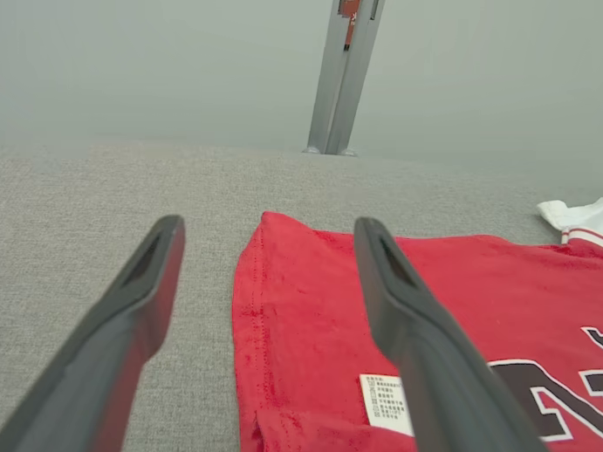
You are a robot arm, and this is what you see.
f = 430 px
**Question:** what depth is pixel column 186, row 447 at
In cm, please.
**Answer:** About 19.0 cm from the camera.

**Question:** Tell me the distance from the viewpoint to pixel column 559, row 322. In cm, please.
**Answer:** Pixel column 559, row 322 sits about 29.2 cm away.

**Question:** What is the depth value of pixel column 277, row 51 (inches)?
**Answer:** It's roughly 26.7 in from the lens.

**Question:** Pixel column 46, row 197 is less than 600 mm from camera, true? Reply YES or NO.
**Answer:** YES

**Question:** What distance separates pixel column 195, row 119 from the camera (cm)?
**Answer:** Around 72.3 cm.

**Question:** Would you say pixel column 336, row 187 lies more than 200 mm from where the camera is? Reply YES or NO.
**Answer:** YES

